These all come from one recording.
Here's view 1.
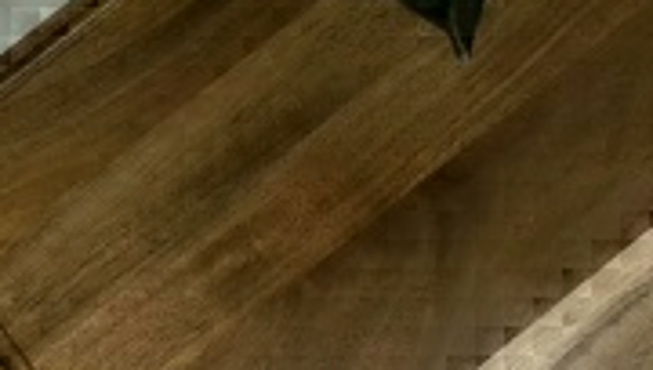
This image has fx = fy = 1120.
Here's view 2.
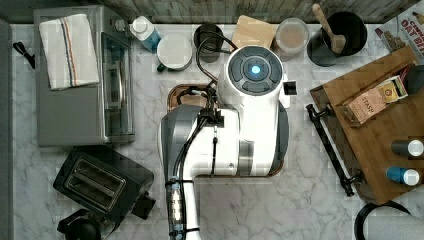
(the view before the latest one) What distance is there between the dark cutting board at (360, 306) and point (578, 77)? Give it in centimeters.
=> 12.8
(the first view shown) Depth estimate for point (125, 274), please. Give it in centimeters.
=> 45.9
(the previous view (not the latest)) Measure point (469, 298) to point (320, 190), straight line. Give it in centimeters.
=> 7.5
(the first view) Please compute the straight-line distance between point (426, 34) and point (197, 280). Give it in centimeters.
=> 13.8
